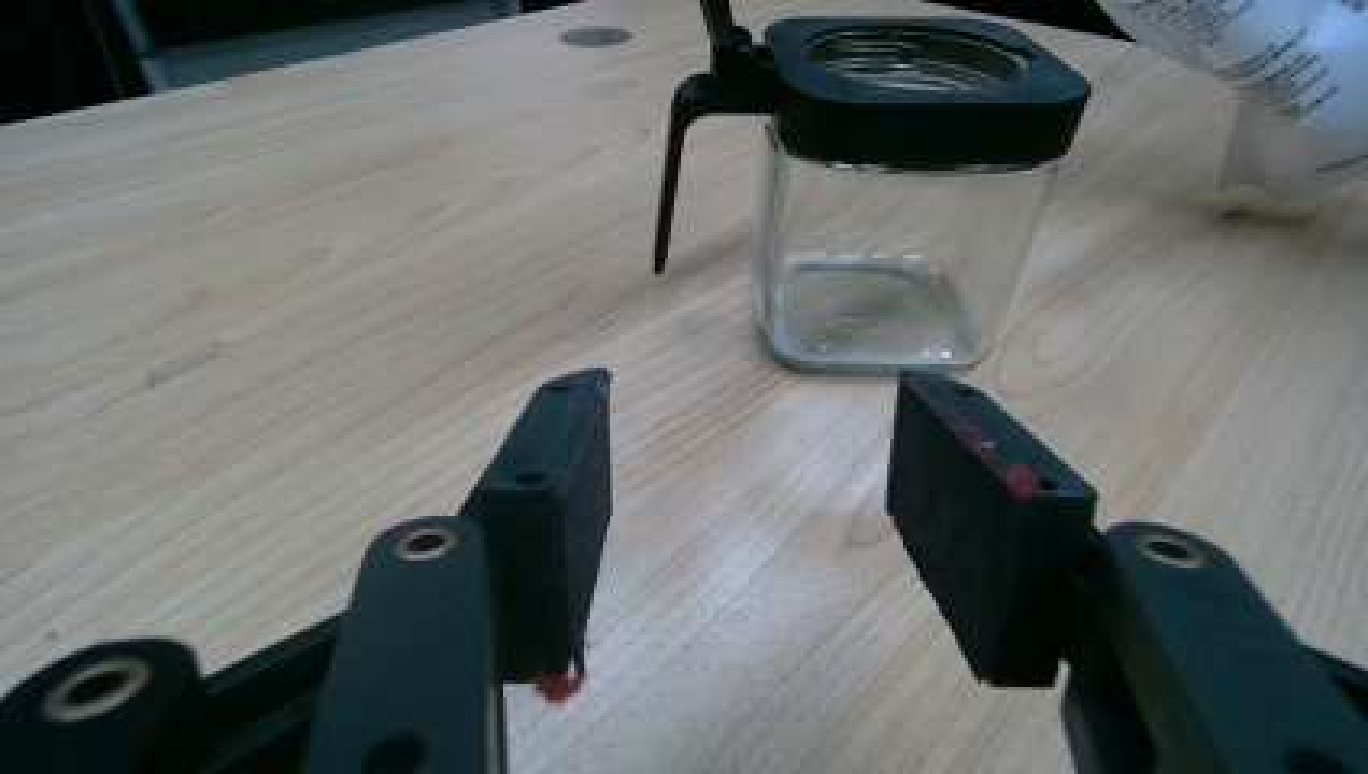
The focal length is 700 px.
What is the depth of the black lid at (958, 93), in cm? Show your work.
Real size ≈ 7.0 cm
Endpoints: (782, 93), (1088, 93)
Apparent size = 1088 - 782 = 306 px
Distance from the camera = focal length * real size / apparent size = 700 * 7.0 / 306 = 16.0 cm
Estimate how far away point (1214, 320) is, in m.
0.232
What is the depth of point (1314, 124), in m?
0.238
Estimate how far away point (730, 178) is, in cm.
31.4
